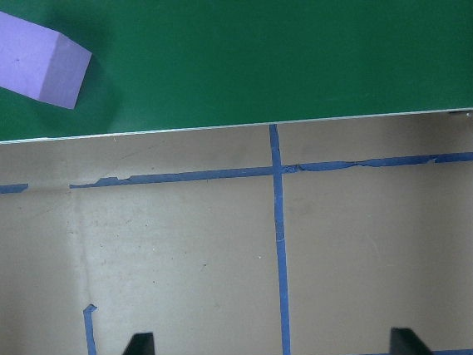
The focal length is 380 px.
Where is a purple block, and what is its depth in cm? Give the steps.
Pixel: (29, 58)
Opposite edges: (21, 94), (45, 28)
Size in pixels = √((45 - 21)² + (94 - 28)²) = 70 px
True size ≈ 6.0 cm
Depth = focal length × true size / size in pixels = 380 × 6.0 / 70 = 32.6 cm
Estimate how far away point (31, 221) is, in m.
0.47
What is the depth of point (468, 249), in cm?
45.8
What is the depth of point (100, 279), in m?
0.48
